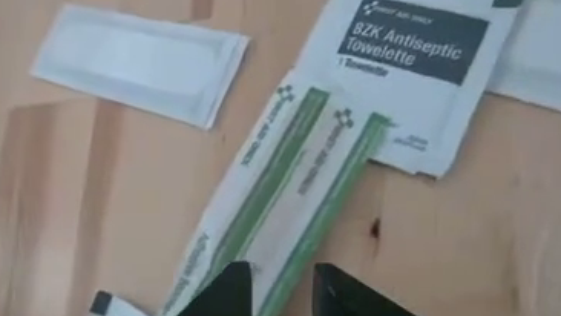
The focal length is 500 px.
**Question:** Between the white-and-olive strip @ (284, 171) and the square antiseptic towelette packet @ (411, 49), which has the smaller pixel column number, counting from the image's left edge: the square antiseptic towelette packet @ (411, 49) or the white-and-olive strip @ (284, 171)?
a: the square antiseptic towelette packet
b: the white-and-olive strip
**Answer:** b

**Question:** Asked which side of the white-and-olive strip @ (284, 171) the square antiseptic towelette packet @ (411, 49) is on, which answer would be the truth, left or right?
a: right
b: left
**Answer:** a

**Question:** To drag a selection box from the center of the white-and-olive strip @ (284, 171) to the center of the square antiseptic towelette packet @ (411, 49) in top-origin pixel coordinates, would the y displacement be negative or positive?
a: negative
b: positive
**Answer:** a

